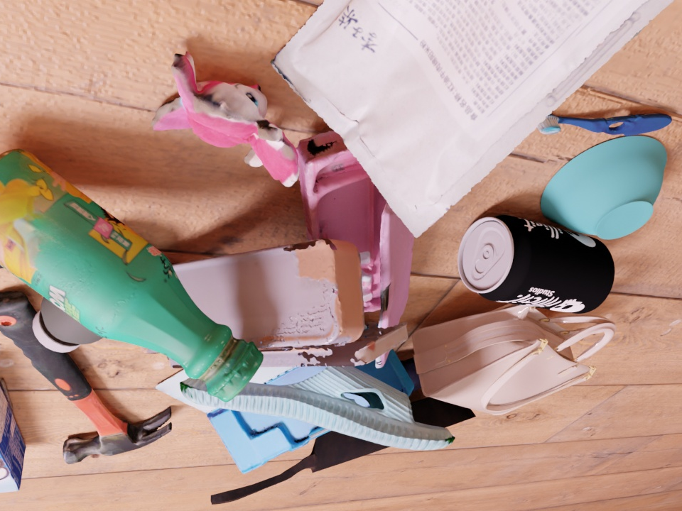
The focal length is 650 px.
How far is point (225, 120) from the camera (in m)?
0.398
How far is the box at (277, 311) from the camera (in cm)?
51.4
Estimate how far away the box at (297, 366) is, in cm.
74.1
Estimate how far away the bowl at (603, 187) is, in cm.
59.9
